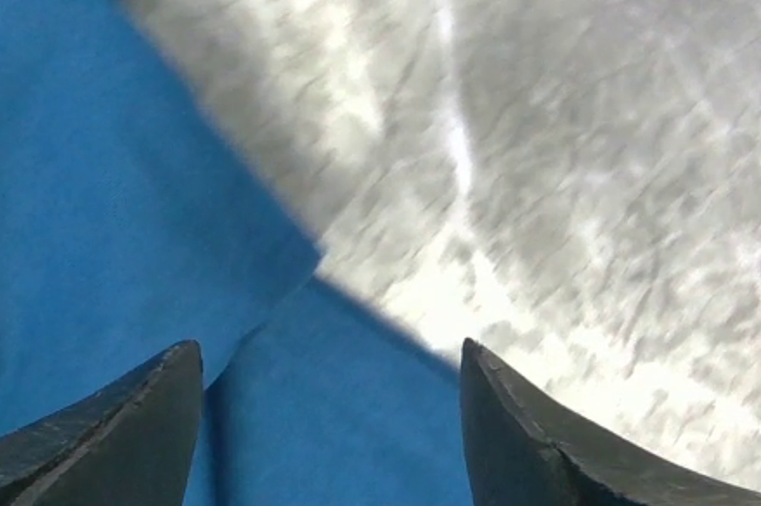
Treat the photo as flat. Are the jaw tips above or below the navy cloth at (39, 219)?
below
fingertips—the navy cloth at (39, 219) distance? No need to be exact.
8 centimeters
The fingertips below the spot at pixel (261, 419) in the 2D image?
no
